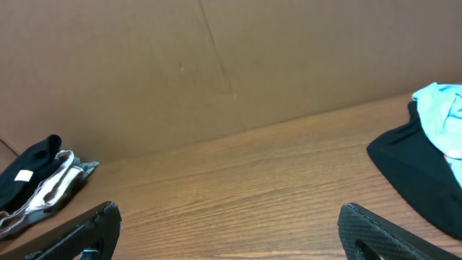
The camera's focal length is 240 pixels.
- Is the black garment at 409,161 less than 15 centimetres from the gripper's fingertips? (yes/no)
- no
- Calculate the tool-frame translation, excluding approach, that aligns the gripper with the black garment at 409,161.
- 27.3 centimetres right, 12.0 centimetres down
